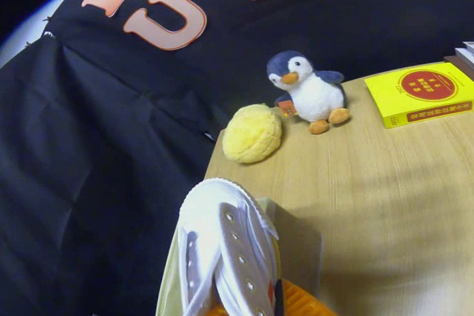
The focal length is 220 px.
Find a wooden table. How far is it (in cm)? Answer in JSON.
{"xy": [401, 209], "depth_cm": 30.8}
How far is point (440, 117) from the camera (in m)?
0.32
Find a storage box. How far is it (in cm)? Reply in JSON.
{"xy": [167, 290], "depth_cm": 29.9}
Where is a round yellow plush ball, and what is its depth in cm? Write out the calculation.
Location: (252, 134)
Endpoints: (222, 134), (282, 134)
Size in pixels = 282 − 222 = 60 px
Actual size ≈ 14.5 cm
Depth = focal length × actual size / size in pixels = 220 × 14.5 / 60 = 53.2 cm
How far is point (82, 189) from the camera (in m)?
0.62
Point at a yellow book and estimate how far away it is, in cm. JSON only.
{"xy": [425, 94], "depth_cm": 32.6}
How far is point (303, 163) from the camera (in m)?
0.48
